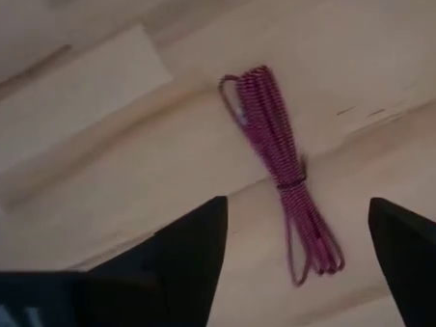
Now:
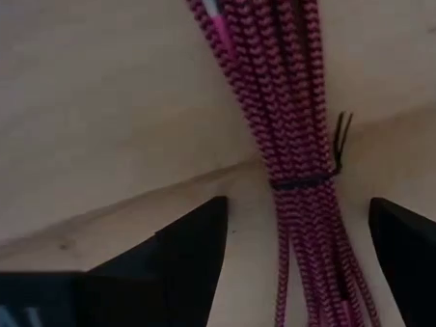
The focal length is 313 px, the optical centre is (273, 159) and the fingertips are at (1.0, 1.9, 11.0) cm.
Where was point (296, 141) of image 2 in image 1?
[283, 165]
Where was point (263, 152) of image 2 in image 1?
[270, 172]
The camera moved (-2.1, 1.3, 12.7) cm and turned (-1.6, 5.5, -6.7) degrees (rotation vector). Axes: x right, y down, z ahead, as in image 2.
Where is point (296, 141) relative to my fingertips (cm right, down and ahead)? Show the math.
In image 1: (283, 165)
Lens distortion: small
With the camera's turn undone = (283, 165) rotated by (1.6, -5.5, 6.7) degrees = (253, 156)
Shift in x = 253 − 296 = -43 px
Pixels from centre = 253 − 273 = -20 px
Depth = (focal length × move right − pixels from centre × move ahead) ÷ shift = (313 × (-2.1) − (-20) × 12.7) ÷ (-43) = (-657.3 − (-254)) ÷ (-43) = -403.3 ÷ (-43) = 9.4 cm
Right of the camera = (x − centre x) × depth ÷ focal length = (296 − 273) × 9.4 ÷ 313 = 0.7 cm
Down from the camera = (y − centre y) × depth ÷ focal length = (141 − 159) × 9.4 ÷ 313 = -0.5 cm
Offset = (right, down, depth) − fingertips = (0.7, -0.5, 9.4) − (1.0, 1.9, 11.0) = (-0.3, -2.4, -1.6) cm
Is that point where the fingertips would close? no
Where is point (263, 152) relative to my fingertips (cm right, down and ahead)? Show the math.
In image 1: (270, 172)
Lens distortion: small
With the camera's turn undone = (270, 172) rotated by (1.6, -5.5, 6.7) degrees = (239, 161)
Shift in x = 239 − 263 = -24 px
Pixels from centre = 239 − 273 = -34 px
Depth = (focal length × move right − pixels from centre × move ahead) ÷ shift = (313 × (-2.1) − (-34) × 12.7) ÷ (-24) = (-657.3 − (-431.8)) ÷ (-24) = -225.5 ÷ (-24) = 9.4 cm
Right of the camera = (x − centre x) × depth ÷ focal length = (263 − 273) × 9.4 ÷ 313 = -0.3 cm
Down from the camera = (y − centre y) × depth ÷ focal length = (152 − 159) × 9.4 ÷ 313 = -0.2 cm
Offset = (right, down, depth) − fingertips = (-0.3, -0.2, 9.4) − (1.0, 1.9, 11.0) = (-1.3, -2.1, -1.6) cm
Is that point where the fingertips would close? no
